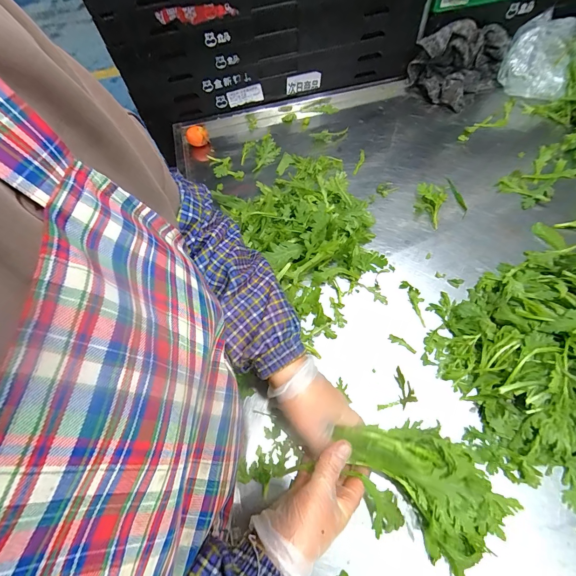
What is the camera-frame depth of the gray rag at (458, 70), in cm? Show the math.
Edge pixels: (471, 19), (440, 105)
Physical size across the view ≈ 19.5 cm
Size in the image = √((471 − 440)² + (105 − 19)²) = 91 px
Focal length ≈ 320 px
Distance from the camera = focal length × physical size / size in the image = 320 × 19.5 / 91 = 68.6 cm
